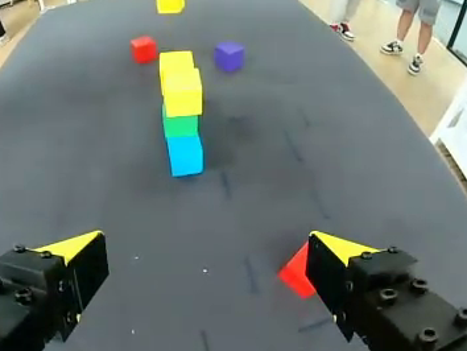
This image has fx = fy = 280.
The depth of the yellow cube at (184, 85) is 0.22 m.
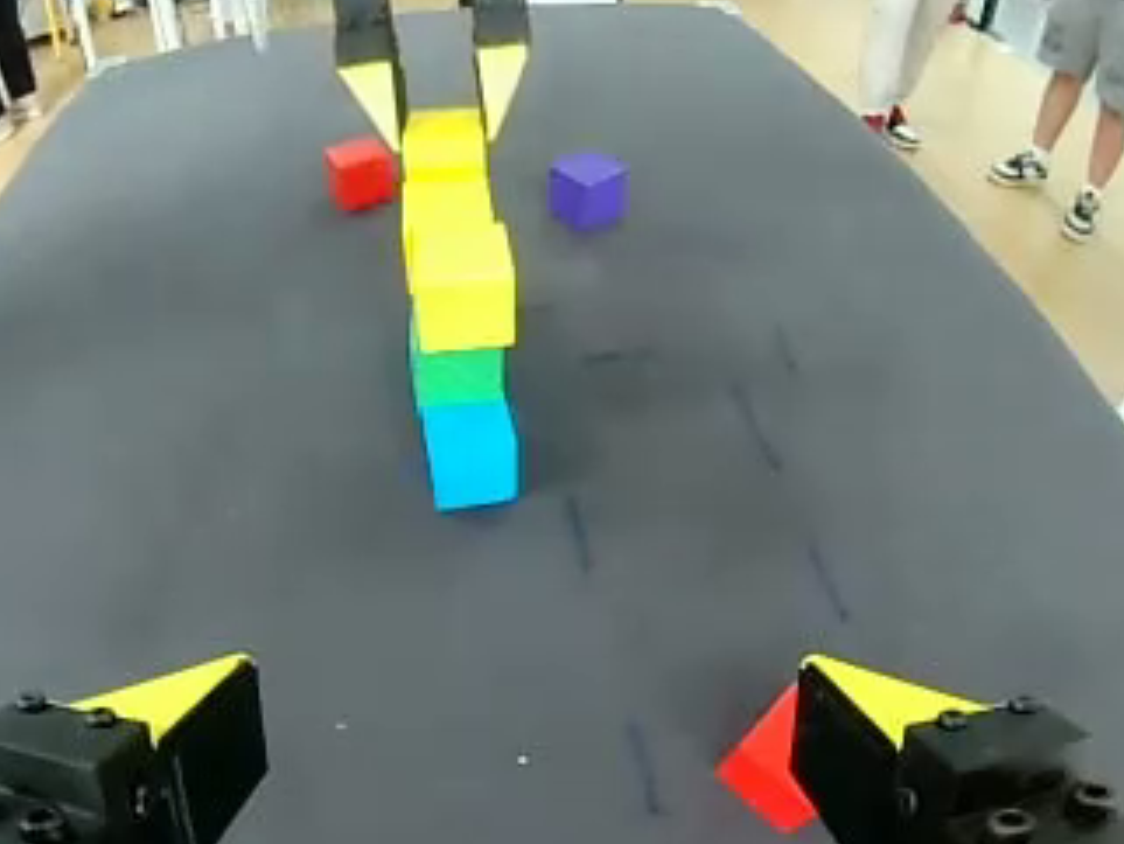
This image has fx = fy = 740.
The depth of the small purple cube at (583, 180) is 0.38 m.
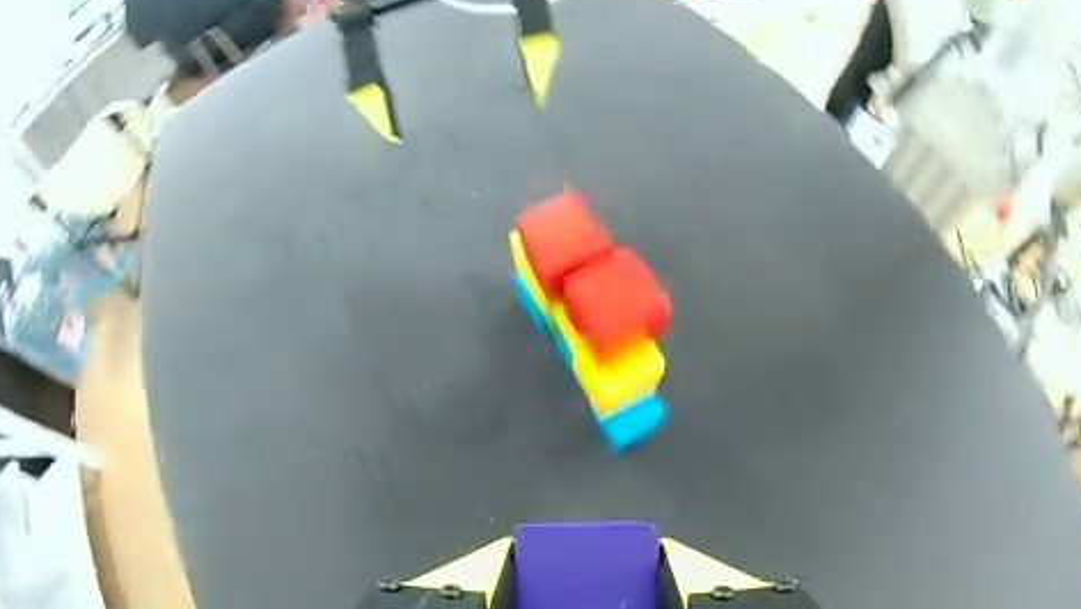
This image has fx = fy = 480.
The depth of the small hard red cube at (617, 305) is 0.18 m.
